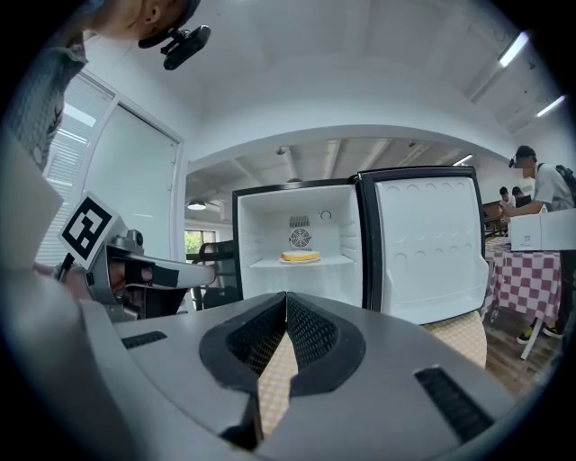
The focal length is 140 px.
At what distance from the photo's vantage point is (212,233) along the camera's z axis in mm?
4483

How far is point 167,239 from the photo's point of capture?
43.75 inches

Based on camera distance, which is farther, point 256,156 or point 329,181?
point 256,156

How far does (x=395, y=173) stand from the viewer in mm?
297

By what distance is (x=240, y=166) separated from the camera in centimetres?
324.8

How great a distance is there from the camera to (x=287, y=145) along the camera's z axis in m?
1.393

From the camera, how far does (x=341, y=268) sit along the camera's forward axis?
557mm

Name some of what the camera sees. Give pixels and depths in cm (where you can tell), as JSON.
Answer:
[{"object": "slice", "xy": [300, 256], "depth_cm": 43.9}, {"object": "person", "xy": [538, 194]}]

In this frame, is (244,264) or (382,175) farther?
(244,264)

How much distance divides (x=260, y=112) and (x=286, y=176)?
2.495 meters

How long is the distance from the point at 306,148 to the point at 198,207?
334.7 cm

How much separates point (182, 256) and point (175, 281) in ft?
4.992

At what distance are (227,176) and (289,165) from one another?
1.793 m

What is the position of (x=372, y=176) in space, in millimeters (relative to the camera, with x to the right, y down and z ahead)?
(225, -136, 319)

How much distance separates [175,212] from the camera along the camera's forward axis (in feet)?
3.915

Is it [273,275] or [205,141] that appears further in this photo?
[205,141]

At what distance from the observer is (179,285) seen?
0.379 ft

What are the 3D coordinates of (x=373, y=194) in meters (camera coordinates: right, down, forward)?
(0.225, -0.087, 0.317)
